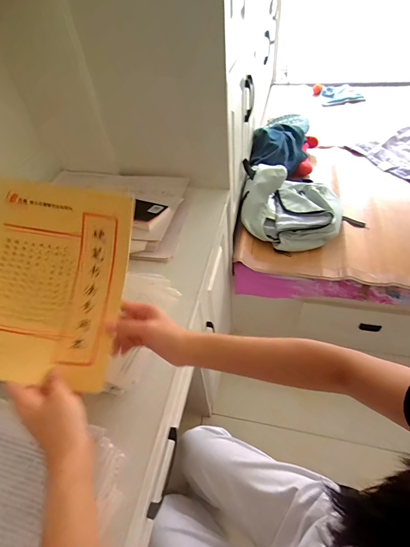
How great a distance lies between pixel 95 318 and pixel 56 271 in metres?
0.08

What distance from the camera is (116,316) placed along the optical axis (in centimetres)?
41.0

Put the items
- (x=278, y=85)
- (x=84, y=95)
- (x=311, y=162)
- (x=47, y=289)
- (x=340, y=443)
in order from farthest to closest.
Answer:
(x=278, y=85), (x=311, y=162), (x=340, y=443), (x=84, y=95), (x=47, y=289)

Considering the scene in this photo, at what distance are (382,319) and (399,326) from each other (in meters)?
0.07

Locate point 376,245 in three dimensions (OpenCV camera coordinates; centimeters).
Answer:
(65.9, -10.9, 120.2)

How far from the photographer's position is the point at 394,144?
154.7cm

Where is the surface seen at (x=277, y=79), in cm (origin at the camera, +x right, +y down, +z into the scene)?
(54.4, -146.2, 235.3)

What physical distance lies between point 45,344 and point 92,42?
678 mm

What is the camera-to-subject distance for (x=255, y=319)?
130.6 cm

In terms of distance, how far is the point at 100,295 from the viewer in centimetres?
41.2

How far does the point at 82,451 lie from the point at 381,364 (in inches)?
13.23

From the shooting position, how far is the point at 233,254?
42.03 inches

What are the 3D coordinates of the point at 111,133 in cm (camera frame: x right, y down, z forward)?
(-24.7, -36.9, 82.4)

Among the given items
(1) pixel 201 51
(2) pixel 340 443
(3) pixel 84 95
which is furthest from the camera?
(2) pixel 340 443

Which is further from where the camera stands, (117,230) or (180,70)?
(180,70)

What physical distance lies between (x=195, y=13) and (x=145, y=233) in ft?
1.45

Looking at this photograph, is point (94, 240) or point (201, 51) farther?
point (201, 51)

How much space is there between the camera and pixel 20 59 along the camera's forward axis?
0.72 meters

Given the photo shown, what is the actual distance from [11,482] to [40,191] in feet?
1.14

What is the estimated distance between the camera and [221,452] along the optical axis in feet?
2.09

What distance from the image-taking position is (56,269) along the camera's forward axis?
0.41 metres

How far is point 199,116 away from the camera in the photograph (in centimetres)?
76.0

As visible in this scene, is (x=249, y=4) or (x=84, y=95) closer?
(x=84, y=95)
